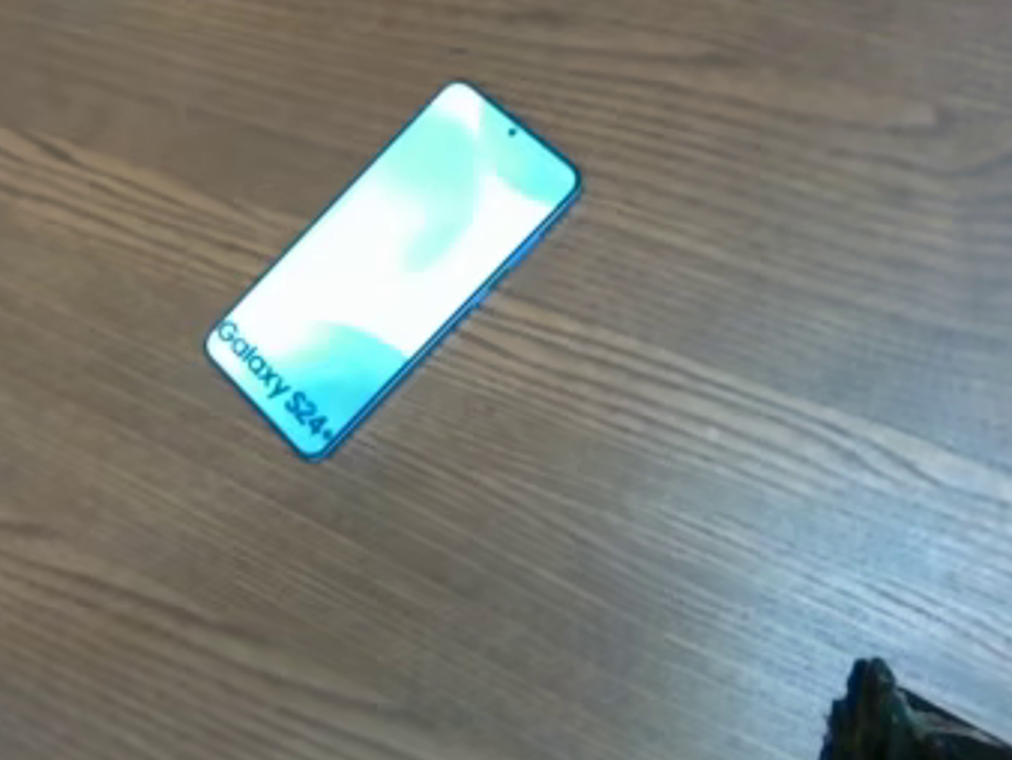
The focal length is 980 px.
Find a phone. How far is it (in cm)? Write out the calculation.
Location: (459, 195)
Opposite edges: (256, 405), (523, 130)
Apparent size = sqrt((523 - 256)**2 + (405 - 130)**2) = 383 px
Physical size ~ 15.6 cm
Depth = focal length * physical size / apparent size = 980 * 15.6 / 383 = 39.9 cm
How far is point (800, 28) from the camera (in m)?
0.38
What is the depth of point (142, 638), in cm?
40.5
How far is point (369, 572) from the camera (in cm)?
38.6
